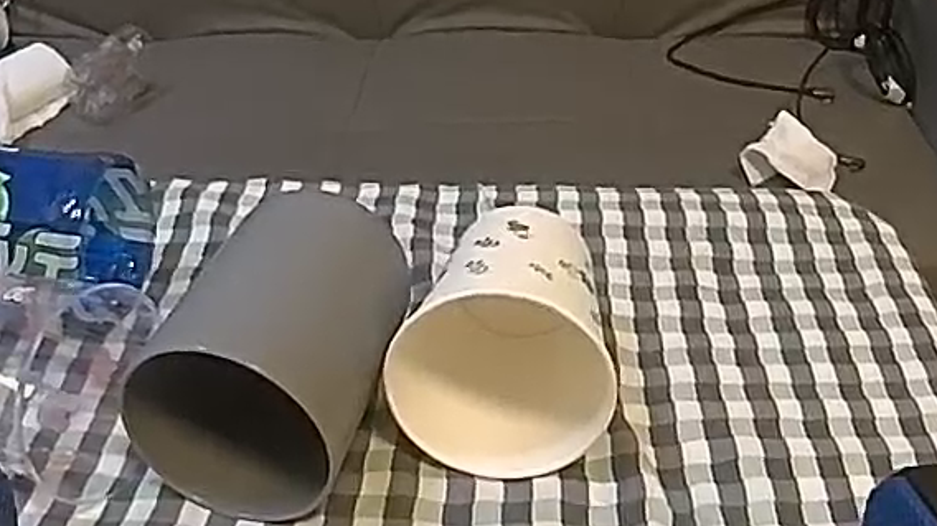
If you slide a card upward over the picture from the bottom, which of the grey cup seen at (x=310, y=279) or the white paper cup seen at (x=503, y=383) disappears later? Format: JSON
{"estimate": "the grey cup"}
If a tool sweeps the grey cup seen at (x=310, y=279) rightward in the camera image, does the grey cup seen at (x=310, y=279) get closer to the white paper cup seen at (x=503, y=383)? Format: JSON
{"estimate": "yes"}
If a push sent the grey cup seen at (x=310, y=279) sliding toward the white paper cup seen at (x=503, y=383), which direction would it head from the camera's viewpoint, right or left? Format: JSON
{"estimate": "right"}
